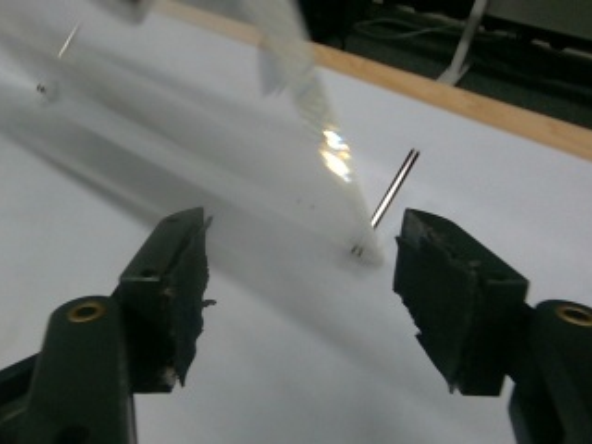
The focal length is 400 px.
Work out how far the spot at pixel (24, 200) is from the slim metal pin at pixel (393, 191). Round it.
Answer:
26 centimetres.
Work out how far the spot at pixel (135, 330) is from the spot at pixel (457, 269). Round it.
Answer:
6 centimetres.
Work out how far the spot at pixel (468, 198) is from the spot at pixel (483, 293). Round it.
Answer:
24 centimetres.
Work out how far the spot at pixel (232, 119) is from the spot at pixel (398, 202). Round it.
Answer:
15 centimetres.
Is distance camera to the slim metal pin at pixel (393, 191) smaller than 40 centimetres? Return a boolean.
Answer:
True
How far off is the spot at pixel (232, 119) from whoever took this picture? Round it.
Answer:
34 centimetres.
